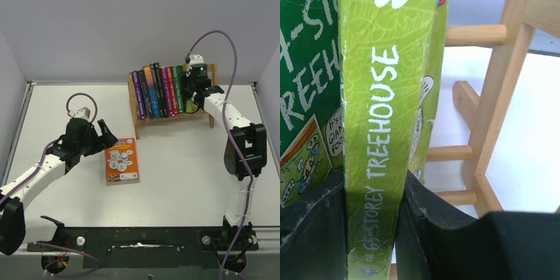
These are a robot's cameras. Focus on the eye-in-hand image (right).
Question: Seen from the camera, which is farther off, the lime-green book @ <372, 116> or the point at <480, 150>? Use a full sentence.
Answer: In this photo, of the lime-green book @ <372, 116> and the point at <480, 150>, the more distant one is the point at <480, 150>.

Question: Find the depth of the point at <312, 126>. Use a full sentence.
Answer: The point at <312, 126> lies at roughly 10.8 centimeters from the camera.

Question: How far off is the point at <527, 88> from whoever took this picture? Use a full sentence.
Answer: The camera is separated from the point at <527, 88> by 33.8 centimeters.

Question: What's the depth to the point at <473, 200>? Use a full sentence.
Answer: The camera is separated from the point at <473, 200> by 26.4 centimeters.

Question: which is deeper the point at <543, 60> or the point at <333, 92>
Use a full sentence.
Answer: In this photo, of the point at <543, 60> and the point at <333, 92>, the more distant one is the point at <543, 60>.

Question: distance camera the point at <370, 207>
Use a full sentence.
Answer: The camera sees the point at <370, 207> at a depth of 9.6 centimeters.

